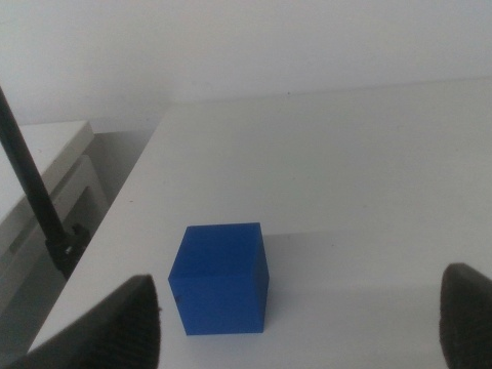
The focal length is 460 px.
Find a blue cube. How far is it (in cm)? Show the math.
Location: (220, 279)
Edge pixels: (216, 224), (221, 333)
Apparent size = sqrt((221 - 216)^2 + (333 - 224)^2) = 109 px
True size: about 6.5 cm
Depth = focal length * true size / apparent size = 460 * 6.5 / 109 = 27.4 cm
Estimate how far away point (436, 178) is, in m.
0.408
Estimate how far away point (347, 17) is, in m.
0.553
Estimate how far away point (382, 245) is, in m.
0.340
